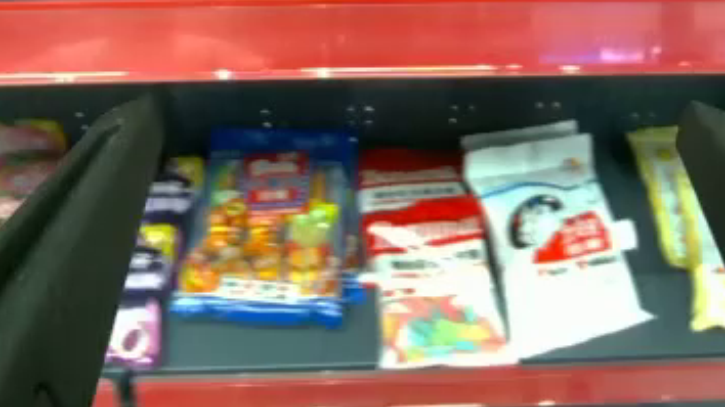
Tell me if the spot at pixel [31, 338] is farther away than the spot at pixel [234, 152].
no
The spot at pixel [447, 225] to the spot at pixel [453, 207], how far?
They're about 2.7 cm apart.
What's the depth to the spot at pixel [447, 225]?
Around 67.1 cm.
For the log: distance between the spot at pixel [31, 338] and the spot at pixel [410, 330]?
Around 57.6 cm.
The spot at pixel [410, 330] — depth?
Somewhere near 64.0 cm.
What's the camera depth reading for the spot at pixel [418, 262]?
It's 65.7 cm away.
